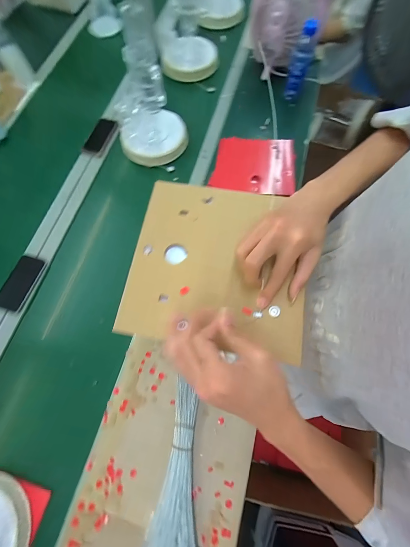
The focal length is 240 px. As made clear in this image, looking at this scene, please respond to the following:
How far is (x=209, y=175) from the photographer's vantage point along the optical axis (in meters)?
0.81

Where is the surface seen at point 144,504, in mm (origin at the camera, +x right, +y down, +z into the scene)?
(-122, 467, 490)

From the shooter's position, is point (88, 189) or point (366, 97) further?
point (366, 97)

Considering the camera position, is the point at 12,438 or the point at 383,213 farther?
the point at 12,438

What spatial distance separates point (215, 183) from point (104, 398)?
79.8cm

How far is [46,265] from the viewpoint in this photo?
705 mm

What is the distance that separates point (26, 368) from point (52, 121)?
101.7cm

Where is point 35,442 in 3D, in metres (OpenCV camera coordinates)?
(-0.442, 0.442, 0.632)

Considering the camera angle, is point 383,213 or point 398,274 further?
point 383,213

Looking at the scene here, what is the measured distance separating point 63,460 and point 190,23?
1.50 meters

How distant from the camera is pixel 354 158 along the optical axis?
0.32 meters

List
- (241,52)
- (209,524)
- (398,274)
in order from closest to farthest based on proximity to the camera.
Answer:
(398,274) → (209,524) → (241,52)

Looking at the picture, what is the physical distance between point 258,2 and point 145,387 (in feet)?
4.05

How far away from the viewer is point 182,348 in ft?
0.75

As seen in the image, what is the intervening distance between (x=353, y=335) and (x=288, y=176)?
619mm

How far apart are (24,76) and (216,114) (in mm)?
773

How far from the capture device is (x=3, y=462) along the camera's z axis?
570 mm

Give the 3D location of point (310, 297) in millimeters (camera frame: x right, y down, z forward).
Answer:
(135, 31, 310)

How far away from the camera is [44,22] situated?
46.98 inches

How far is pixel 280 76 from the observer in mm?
922

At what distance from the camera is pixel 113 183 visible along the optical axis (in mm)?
845

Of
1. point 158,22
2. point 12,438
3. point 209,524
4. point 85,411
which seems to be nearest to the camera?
point 209,524

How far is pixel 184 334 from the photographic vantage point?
0.784 ft
